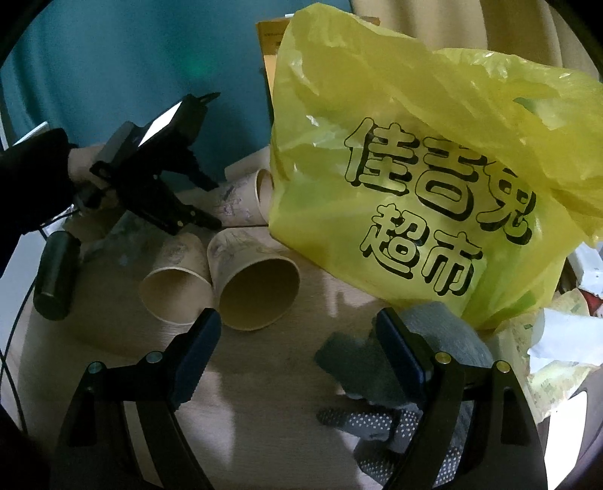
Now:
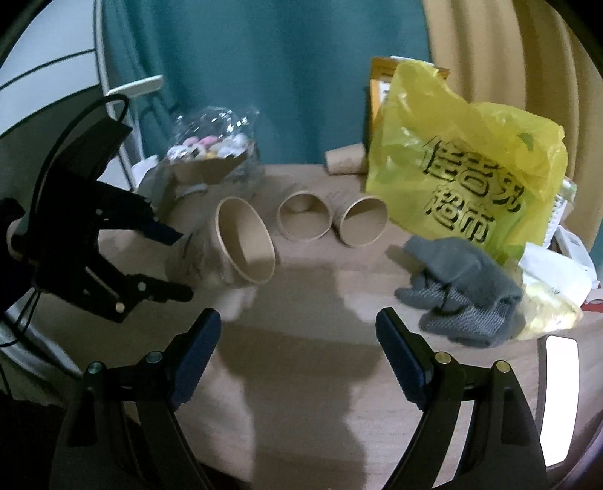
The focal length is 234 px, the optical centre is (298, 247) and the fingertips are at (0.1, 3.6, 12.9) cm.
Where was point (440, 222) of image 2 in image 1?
[388, 268]
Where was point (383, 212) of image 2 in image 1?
[288, 275]
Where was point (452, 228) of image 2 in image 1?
[409, 276]
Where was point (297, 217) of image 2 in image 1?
[172, 292]
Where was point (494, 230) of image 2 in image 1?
[483, 274]
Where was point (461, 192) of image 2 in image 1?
[422, 213]
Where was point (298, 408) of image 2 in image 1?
out of view
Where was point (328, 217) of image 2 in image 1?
[212, 288]
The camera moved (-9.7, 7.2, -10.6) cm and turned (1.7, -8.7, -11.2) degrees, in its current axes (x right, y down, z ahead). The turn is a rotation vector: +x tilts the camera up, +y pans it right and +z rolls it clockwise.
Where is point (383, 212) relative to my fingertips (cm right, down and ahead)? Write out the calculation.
Match in image 1: (288, 275)
Lens distortion: small
With the camera's turn undone = (288, 275) rotated by (-1.7, 8.7, 11.2) degrees = (317, 283)
Shift in y = 283 - 212 = 71 px
Pixels from centre = 283 - 247 = 36 px
Depth = (focal length · move down - pixels from centre · move ahead) / shift = (234 · 7.2 - 36 · (-10.6)) / 71 = (1684.8 - (-381.6)) / 71 = 2066.4 / 71 = 29.1 cm
Right of the camera ≈ 11.2 cm
Down from the camera ≈ -4.7 cm
From the fingertips = (right, down, depth) - fingertips = (11.2, -4.7, 29.1) - (0.1, 3.6, 12.9) = (11.1, -8.3, 16.2) cm
Between the fingers? no
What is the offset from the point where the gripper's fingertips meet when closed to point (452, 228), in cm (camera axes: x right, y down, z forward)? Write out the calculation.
Match in image 1: (409, 276)
Lens distortion: too large to triangulate
Depth by eye ≈ 25.8 cm
Right of the camera ≈ 20.2 cm
Down from the camera ≈ -2.6 cm
From the fingertips = (right, down, depth) - fingertips = (20.2, -2.6, 25.8) - (0.1, 3.6, 12.9) = (20.1, -6.2, 12.9) cm
Between the fingers? no
